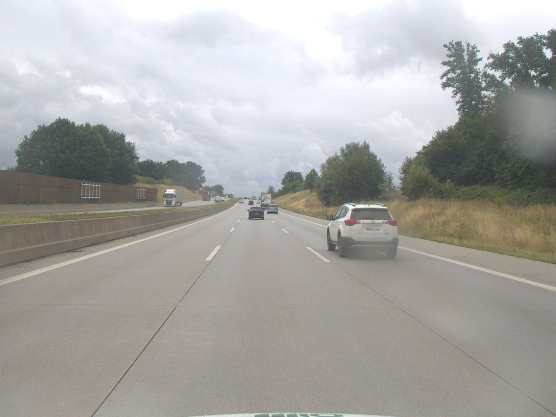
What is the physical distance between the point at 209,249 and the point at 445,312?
12.5 meters

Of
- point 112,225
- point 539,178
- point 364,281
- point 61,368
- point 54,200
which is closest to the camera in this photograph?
point 61,368

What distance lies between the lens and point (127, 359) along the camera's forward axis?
18.3ft

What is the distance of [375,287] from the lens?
11.1 meters

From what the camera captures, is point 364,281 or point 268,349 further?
point 364,281

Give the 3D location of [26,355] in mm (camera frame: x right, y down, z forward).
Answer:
(-2576, 1434, 5706)

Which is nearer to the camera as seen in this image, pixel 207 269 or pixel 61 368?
pixel 61 368

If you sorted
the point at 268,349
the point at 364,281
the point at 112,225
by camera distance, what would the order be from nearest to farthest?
the point at 268,349, the point at 364,281, the point at 112,225

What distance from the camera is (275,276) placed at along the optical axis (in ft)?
41.4

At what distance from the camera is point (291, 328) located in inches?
284

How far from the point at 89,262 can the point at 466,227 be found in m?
25.5

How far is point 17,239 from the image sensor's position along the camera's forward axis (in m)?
14.8

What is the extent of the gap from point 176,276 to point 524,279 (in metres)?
7.77

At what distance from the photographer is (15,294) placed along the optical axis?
9611 millimetres

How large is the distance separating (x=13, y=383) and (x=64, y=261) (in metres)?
11.0

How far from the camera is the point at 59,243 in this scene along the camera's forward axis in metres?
17.9

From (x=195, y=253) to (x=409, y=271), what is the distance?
24.0 ft

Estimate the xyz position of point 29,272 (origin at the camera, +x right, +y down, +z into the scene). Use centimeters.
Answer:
(-557, 136, 1247)

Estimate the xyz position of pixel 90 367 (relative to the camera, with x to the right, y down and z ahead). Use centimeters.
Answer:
(-178, 144, 531)

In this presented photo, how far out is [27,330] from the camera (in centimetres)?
689

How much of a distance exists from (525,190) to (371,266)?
167 ft

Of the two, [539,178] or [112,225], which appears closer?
[112,225]

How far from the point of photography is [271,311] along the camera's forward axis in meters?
8.41
